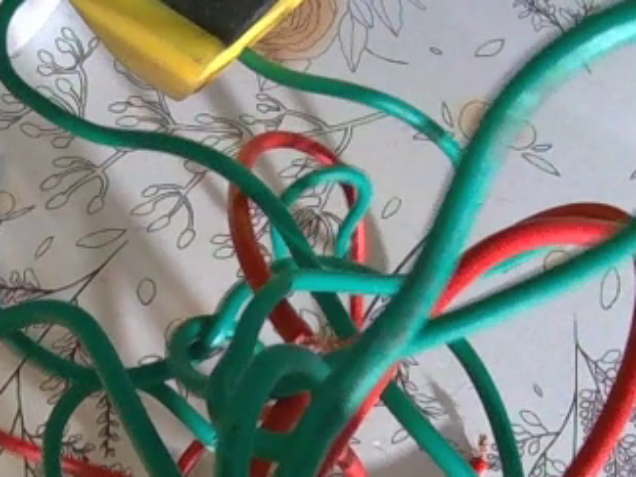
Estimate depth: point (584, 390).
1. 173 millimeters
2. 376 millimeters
1

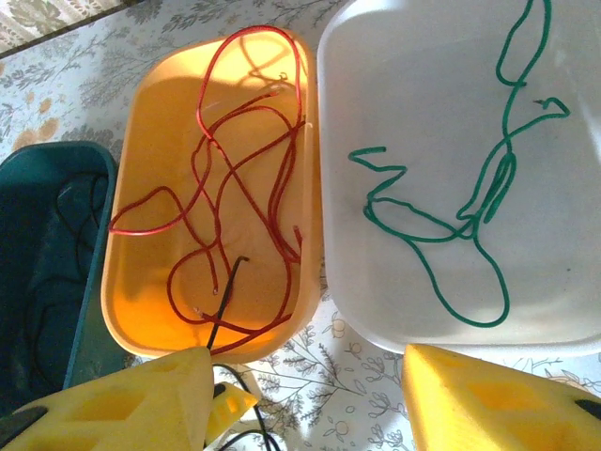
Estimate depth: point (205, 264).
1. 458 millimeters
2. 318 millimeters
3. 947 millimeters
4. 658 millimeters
2

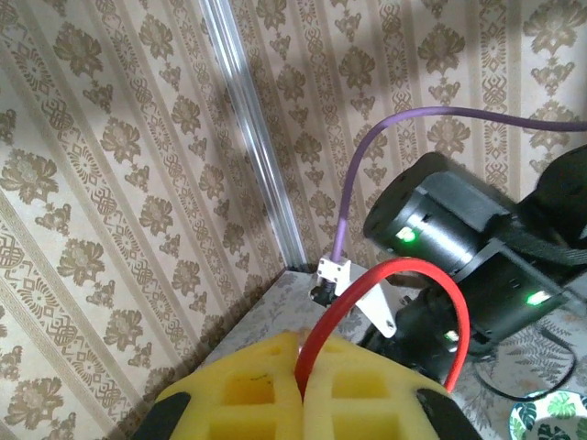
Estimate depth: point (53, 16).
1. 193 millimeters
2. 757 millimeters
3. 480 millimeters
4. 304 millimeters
3

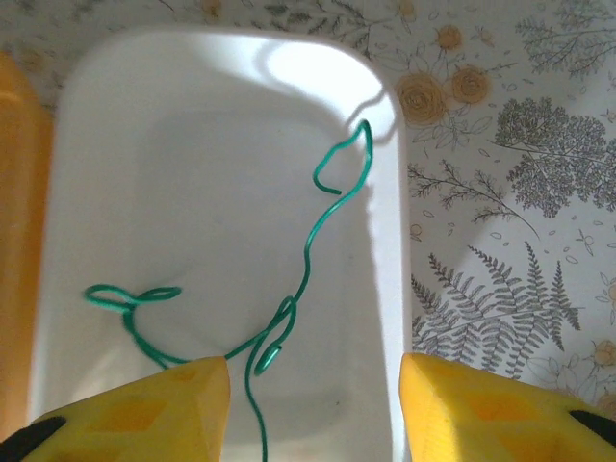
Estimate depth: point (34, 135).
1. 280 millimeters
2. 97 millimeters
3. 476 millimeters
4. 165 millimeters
4

